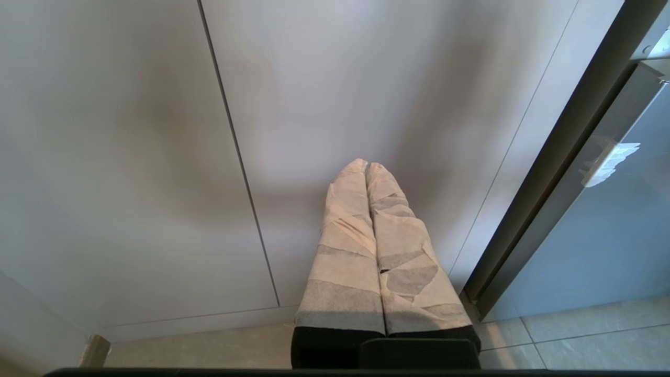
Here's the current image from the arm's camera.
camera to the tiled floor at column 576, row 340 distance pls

99.1 centimeters.

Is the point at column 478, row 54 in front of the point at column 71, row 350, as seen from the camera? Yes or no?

Yes.

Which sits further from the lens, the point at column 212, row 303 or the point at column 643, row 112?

The point at column 212, row 303.

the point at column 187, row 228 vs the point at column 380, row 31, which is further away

The point at column 187, row 228.

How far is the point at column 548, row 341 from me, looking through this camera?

99.1 centimeters.

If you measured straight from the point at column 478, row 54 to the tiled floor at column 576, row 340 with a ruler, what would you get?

96.1 centimeters.

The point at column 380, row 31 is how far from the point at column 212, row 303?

74.4 centimeters.

